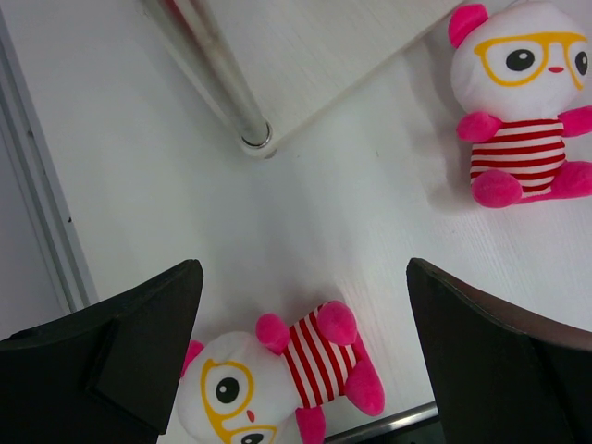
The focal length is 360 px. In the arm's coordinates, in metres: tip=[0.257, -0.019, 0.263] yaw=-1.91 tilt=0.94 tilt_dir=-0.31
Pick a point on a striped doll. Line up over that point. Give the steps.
Striped doll: at (245, 381)
Where the gripper would land: (316, 256)
Offset right in the image ~ -0.061 m
Offset up in the image ~ -0.107 m
Image right, in the arm's axes = (cos(yaw), sin(yaw)) = (cos(-1.91), sin(-1.91)) = (-0.333, -0.943)
Image up, in the arm's axes = (-sin(yaw), cos(yaw)) = (0.943, -0.333)
Move = offset right * image right + offset up * image up = -0.061 * (-0.333, -0.943) + (-0.107) * (0.943, -0.333) = (-0.081, 0.093) m
Goal = tip + move = (0.257, -0.019) + (-0.081, 0.093) = (0.176, 0.074) m
Distance to move = sqrt((-0.081)**2 + 0.093**2) = 0.123 m
Lined up already (within 0.02 m)? 0.123 >= 0.02, so no
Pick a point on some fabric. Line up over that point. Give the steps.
Fabric: at (321, 365)
Where the gripper would land: (316, 256)
Offset right in the image ~ 0.005 m
Offset up in the image ~ -0.099 m
Image right, in the arm's axes = (cos(yaw), sin(yaw)) = (cos(-1.91), sin(-1.91)) = (-0.333, -0.943)
Image up, in the arm's axes = (-sin(yaw), cos(yaw)) = (0.943, -0.333)
Move = offset right * image right + offset up * image up = 0.005 * (-0.333, -0.943) + (-0.099) * (0.943, -0.333) = (-0.095, 0.028) m
Goal = tip + move = (0.257, -0.019) + (-0.095, 0.028) = (0.162, 0.009) m
Distance to move = sqrt((-0.095)**2 + 0.028**2) = 0.099 m
Lined up already (within 0.02 m)? 0.099 >= 0.02, so no
